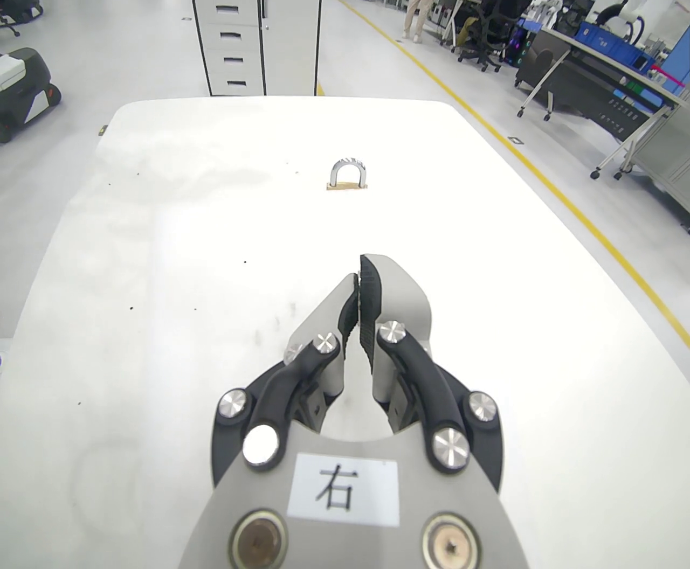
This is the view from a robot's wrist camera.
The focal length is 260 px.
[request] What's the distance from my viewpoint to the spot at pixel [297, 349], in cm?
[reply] Around 8.3 cm.
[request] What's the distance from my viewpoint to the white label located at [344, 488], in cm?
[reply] Around 4.9 cm.
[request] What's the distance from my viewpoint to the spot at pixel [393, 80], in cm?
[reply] Around 241.1 cm.
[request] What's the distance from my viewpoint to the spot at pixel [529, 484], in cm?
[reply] Around 15.9 cm.
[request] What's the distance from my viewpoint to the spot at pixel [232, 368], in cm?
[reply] Around 18.4 cm.
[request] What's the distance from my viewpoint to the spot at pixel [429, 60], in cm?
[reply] Around 304.1 cm.
